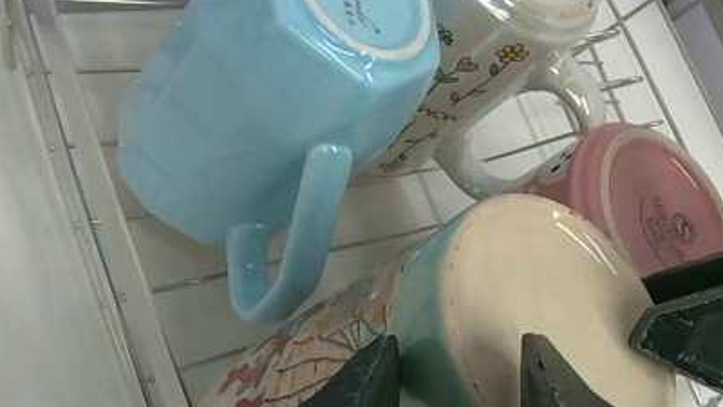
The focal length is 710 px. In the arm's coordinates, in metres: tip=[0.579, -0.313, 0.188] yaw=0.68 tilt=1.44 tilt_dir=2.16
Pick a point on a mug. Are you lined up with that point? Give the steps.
Mug: at (514, 266)
Where the gripper would land if it went straight down: (458, 354)
Gap right in the image: about 0.009 m
Gap up in the image: about 0.020 m
Image right, in the arm's axes = (cos(yaw), sin(yaw)) = (cos(0.68), sin(0.68)) = (0.778, 0.629)
Image up, in the arm's axes = (-sin(yaw), cos(yaw)) = (-0.629, 0.778)
Move = gap right * image right + gap up * image up = 0.009 * (0.778, 0.629) + 0.020 * (-0.629, 0.778) = (-0.006, 0.021) m
New position = tip + move = (0.579, -0.313) + (-0.006, 0.021) = (0.573, -0.292) m
Length of the move = sqrt((-0.006)^2 + 0.021^2) = 0.022 m
Lined up (within 0.02 m)? 0.022 >= 0.02, so no
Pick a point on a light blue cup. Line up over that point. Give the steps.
Light blue cup: at (293, 67)
Where the gripper would land if it went straight down: (458, 354)
Gap right in the image: about -0.038 m
Gap up in the image: about 0.081 m
Image right, in the arm's axes = (cos(yaw), sin(yaw)) = (cos(0.68), sin(0.68)) = (0.778, 0.629)
Image up, in the arm's axes = (-sin(yaw), cos(yaw)) = (-0.629, 0.778)
Move = gap right * image right + gap up * image up = -0.038 * (0.778, 0.629) + 0.081 * (-0.629, 0.778) = (-0.081, 0.039) m
New position = tip + move = (0.579, -0.313) + (-0.081, 0.039) = (0.498, -0.274) m
Length of the move = sqrt((-0.081)^2 + 0.039^2) = 0.090 m
Lined up to begin with (within 0.02 m)? 0.090 >= 0.02, so no
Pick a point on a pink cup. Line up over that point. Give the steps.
Pink cup: at (628, 179)
Where the gripper would land if it went straight down: (458, 354)
Gap right in the image: about 0.080 m
Gap up in the image: about 0.091 m
Image right, in the arm's axes = (cos(yaw), sin(yaw)) = (cos(0.68), sin(0.68)) = (0.778, 0.629)
Image up, in the arm's axes = (-sin(yaw), cos(yaw)) = (-0.629, 0.778)
Move = gap right * image right + gap up * image up = 0.080 * (0.778, 0.629) + 0.091 * (-0.629, 0.778) = (0.005, 0.121) m
New position = tip + move = (0.579, -0.313) + (0.005, 0.121) = (0.584, -0.192) m
Length of the move = sqrt(0.005^2 + 0.121^2) = 0.121 m
Lined up to begin with (within 0.02 m)? 0.121 >= 0.02, so no
